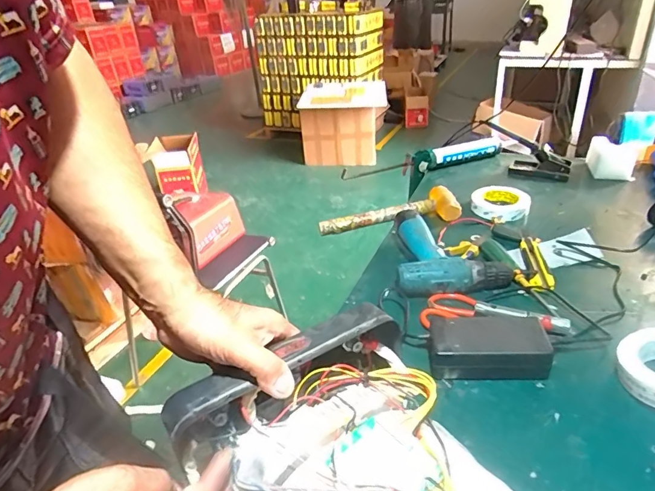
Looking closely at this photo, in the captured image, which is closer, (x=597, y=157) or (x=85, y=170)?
(x=85, y=170)

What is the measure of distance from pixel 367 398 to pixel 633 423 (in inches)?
12.96

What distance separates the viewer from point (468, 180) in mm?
1170

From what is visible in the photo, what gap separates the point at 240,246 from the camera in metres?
1.511

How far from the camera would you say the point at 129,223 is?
369 millimetres

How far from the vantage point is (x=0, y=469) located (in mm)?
388

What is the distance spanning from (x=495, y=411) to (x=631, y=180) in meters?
0.844

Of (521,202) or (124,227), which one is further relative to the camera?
(521,202)

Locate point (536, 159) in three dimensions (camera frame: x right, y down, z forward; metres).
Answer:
(0.547, -0.225, 1.098)

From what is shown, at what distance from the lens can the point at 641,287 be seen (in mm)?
679

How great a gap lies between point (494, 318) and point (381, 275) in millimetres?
226

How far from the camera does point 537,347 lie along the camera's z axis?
0.527 m

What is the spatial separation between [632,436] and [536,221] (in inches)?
21.83

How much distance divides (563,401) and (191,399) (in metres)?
0.428

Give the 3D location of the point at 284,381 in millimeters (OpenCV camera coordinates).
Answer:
(-35, 113, 368)

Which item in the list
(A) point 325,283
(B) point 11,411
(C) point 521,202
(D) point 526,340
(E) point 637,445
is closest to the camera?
(B) point 11,411

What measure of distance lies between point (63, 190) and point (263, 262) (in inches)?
44.33

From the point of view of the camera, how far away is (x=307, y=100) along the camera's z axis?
2.816 m

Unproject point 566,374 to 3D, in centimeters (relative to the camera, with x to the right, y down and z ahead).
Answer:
(31.0, 16.8, 54.2)

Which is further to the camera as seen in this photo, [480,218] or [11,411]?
[480,218]

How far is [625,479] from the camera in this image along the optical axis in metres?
0.421

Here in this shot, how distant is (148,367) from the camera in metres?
1.686

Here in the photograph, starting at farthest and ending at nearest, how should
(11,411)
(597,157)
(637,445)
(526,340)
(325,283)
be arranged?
(325,283), (597,157), (526,340), (637,445), (11,411)
